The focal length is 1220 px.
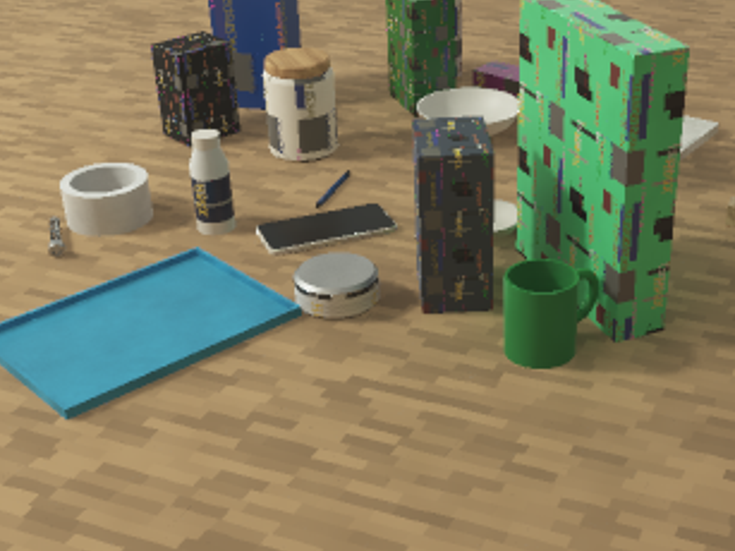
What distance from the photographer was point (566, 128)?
115.3 cm

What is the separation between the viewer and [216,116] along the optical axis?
64.20 inches

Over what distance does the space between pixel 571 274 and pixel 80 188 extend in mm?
623

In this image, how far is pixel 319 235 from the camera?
4.451 feet

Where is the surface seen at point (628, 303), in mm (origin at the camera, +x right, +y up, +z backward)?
(243, -25, -1127)

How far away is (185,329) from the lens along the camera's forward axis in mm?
1200

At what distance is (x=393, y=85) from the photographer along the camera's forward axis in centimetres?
174.0

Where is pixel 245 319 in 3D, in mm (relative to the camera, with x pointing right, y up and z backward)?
(-120, -44, -1211)

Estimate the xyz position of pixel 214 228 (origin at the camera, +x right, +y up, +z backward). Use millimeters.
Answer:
(-171, 51, -1385)

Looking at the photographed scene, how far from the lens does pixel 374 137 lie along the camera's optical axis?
5.333 feet

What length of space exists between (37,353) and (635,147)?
58.8cm

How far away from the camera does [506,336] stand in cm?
112.3

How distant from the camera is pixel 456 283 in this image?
46.99 inches

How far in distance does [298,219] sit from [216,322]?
22.8cm

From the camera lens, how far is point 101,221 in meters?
1.39
